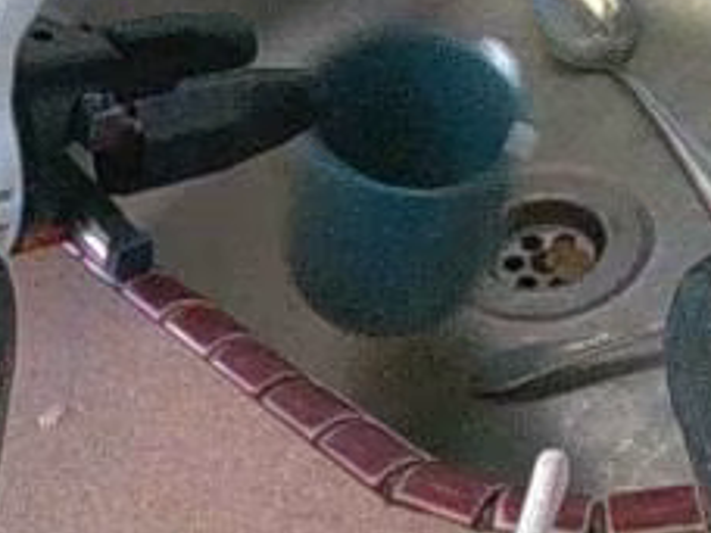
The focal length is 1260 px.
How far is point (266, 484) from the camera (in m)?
0.27
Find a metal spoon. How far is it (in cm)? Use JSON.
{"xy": [590, 26], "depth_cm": 57.1}
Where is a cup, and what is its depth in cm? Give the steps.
Location: (410, 282)
Edge pixels: (299, 156), (504, 207)
Size in the image = √((504 − 299)² + (207 − 156)²) = 211 px
Actual size ≈ 6.7 cm
Depth = focal length × actual size ÷ size in the image = 1260 × 6.7 ÷ 211 = 40.0 cm
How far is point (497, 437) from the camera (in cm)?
44.8
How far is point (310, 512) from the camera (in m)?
0.26
